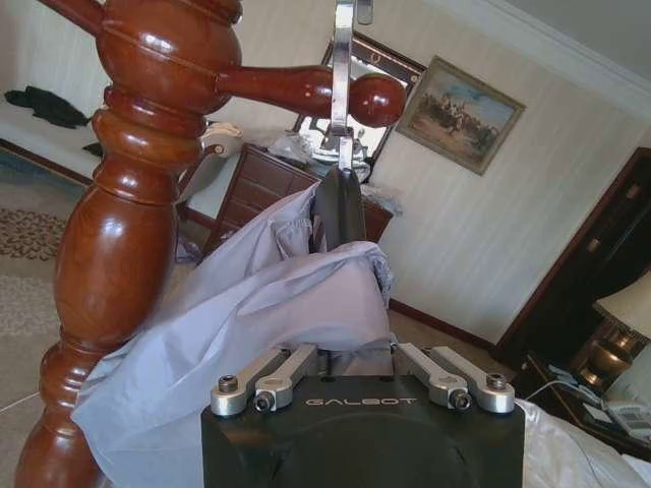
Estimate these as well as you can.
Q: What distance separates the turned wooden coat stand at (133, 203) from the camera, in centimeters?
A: In camera coordinates, the turned wooden coat stand at (133, 203) has a depth of 28 centimeters.
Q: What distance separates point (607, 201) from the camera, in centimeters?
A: From the look of it, point (607, 201) is 321 centimeters from the camera.
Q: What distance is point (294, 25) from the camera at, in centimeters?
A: The distance from the camera to point (294, 25) is 298 centimeters.
